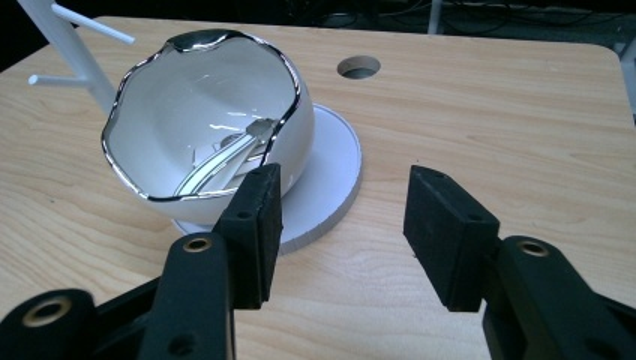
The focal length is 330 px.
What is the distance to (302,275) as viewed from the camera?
22.0 cm

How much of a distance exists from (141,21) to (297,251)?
547 millimetres

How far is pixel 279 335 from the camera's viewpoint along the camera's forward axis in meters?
0.20

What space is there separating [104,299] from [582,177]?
0.36m

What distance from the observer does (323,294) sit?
210 mm

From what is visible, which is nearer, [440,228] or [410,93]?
[440,228]

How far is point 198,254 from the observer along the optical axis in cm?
6.6

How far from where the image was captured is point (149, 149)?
24.6 cm

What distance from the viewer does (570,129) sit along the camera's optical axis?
0.884 ft

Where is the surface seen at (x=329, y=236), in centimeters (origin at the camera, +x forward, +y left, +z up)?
(23.6, -0.9, -4.1)

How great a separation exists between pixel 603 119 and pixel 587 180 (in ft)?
0.25

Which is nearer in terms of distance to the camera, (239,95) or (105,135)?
(105,135)

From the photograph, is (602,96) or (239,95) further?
(602,96)

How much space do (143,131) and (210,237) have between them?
0.21 meters

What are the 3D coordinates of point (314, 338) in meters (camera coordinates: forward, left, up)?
(0.194, 0.002, -0.095)

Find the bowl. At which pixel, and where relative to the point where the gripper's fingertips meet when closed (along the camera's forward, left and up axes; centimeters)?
[203, 126], offset (15.4, 10.2, 5.0)

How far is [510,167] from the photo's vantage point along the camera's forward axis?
0.829 feet

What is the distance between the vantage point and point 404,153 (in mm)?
278
